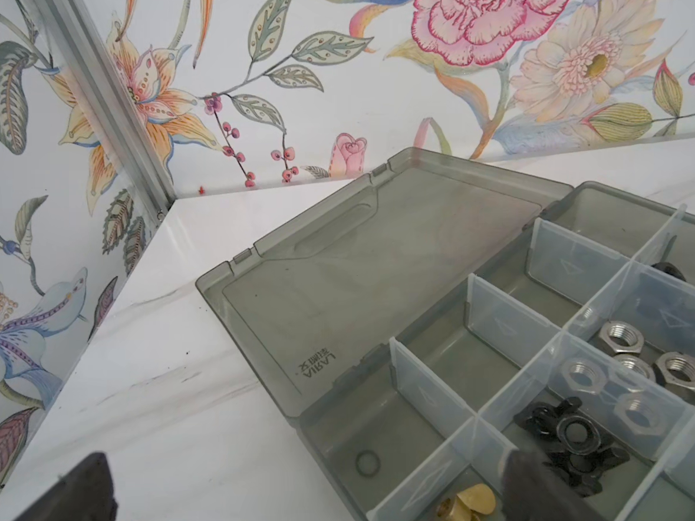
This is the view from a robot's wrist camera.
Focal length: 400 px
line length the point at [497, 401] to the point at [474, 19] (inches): 14.8
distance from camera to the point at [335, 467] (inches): 10.1
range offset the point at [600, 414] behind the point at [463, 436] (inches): 1.4
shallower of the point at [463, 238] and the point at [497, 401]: point at [497, 401]
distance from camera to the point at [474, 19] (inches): 16.8
